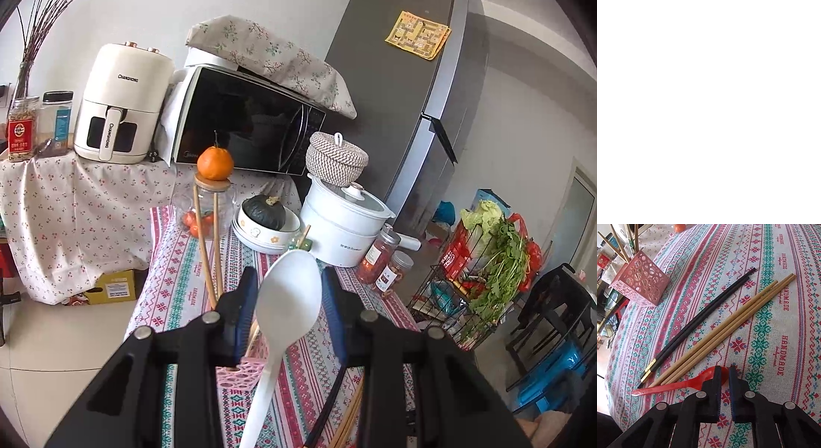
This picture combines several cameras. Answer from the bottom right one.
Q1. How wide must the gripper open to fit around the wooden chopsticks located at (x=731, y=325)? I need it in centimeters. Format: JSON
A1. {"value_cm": 1.7}

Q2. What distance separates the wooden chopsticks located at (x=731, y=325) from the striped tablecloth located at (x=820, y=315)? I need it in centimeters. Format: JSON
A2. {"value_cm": 10.4}

